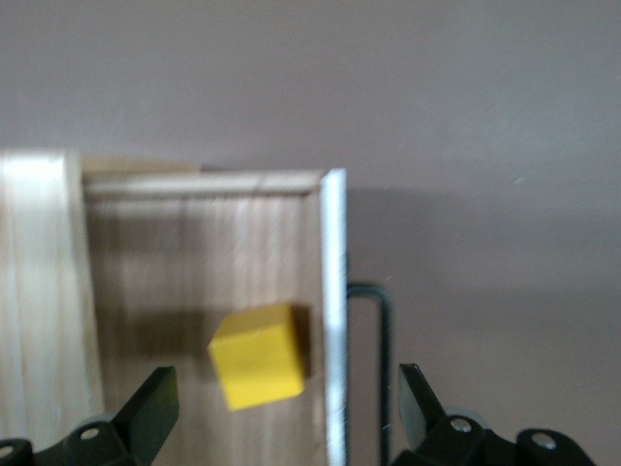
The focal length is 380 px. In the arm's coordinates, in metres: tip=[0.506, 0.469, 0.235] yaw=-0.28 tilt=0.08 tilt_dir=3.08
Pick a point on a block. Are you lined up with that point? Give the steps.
Block: pixel (255, 353)
Where the gripper would land: (307, 300)
Offset right in the image ≈ -0.027 m
Offset up in the image ≈ -0.017 m
Image right, in the arm's axes = (cos(yaw), sin(yaw)) = (cos(-0.28), sin(-0.28)) = (0.961, -0.276)
Image up, in the arm's axes = (-sin(yaw), cos(yaw)) = (0.276, 0.961)
Move = offset right × image right + offset up × image up = -0.027 × (0.961, -0.276) + (-0.017) × (0.276, 0.961) = (-0.031, -0.009) m
New position = tip + move = (0.506, 0.469) + (-0.031, -0.009) = (0.475, 0.460) m
Distance to move = √((-0.031)² + (-0.009)²) = 0.032 m
Lined up (within 0.02 m)? 0.032 ≥ 0.02, so no
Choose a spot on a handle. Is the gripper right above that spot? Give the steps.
Handle: pixel (356, 290)
Where the gripper would land: (307, 300)
Offset right in the image ≈ 0.033 m
Offset up in the image ≈ 0.013 m
Image right, in the arm's axes = (cos(yaw), sin(yaw)) = (cos(-0.28), sin(-0.28)) = (0.961, -0.276)
Image up, in the arm's axes = (-sin(yaw), cos(yaw)) = (0.276, 0.961)
Move = offset right × image right + offset up × image up = 0.033 × (0.961, -0.276) + 0.013 × (0.276, 0.961) = (0.035, 0.003) m
New position = tip + move = (0.506, 0.469) + (0.035, 0.003) = (0.541, 0.472) m
Distance to move = √(0.035² + 0.003²) = 0.035 m
Lined up (within 0.02 m)? 0.035 ≥ 0.02, so no
